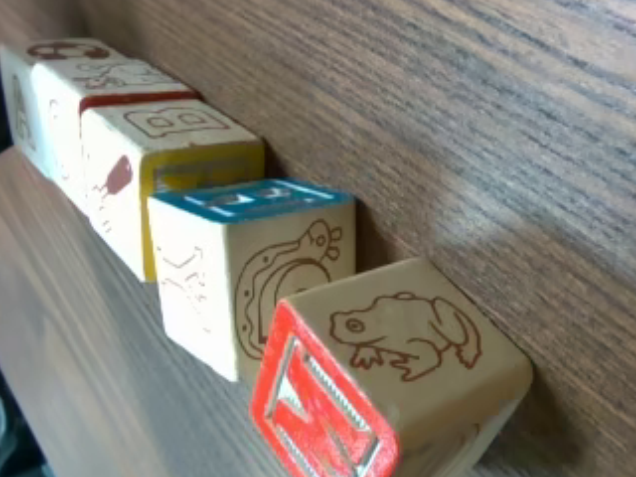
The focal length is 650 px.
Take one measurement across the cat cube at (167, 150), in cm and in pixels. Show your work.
Real size: about 3.8 cm
Edges: (93, 223), (211, 108)
Size in the image = sqrt((211 - 93)^2 + (223 - 108)^2) = 165 px
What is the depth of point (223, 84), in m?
0.149
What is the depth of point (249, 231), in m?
0.111
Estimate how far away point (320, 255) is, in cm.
12.2
